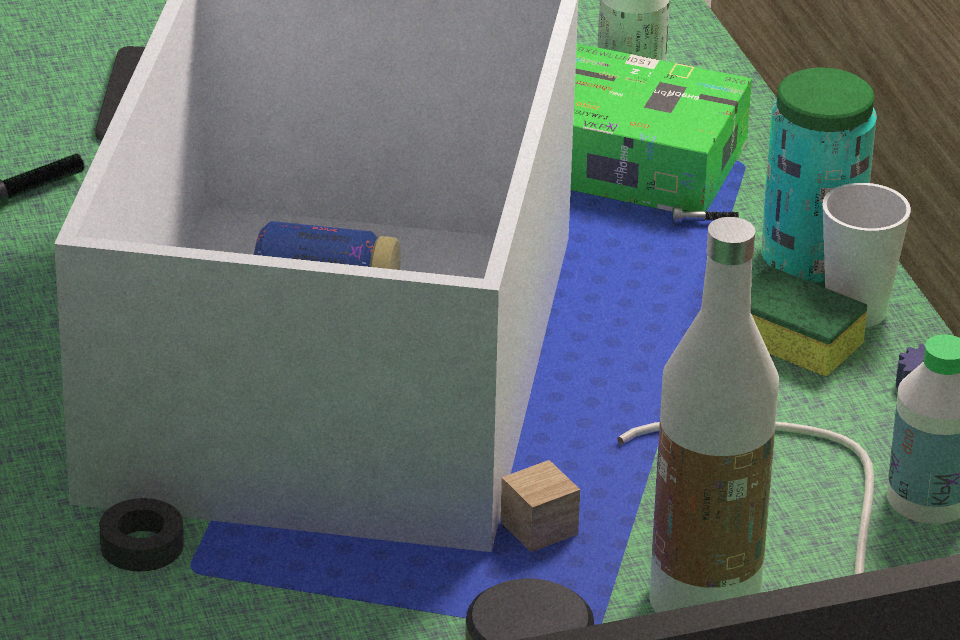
The distance of the jar at [813, 162] from the bottle at [928, 437] is about 0.30 m.
The range from the camera to the jar at [813, 162] is 2.64 m.
Measured point to point, pixel [672, 101] and pixel [454, 420] are 0.53 m apart.
When pixel [672, 101] and the bottle at [928, 437] are compared by camera distance, the farther is pixel [672, 101].
Comparing how far pixel [912, 259] and pixel [515, 51] are from the camera, the nearer is pixel [515, 51].
The distance from the camera to pixel [454, 420] is 2.37 m.
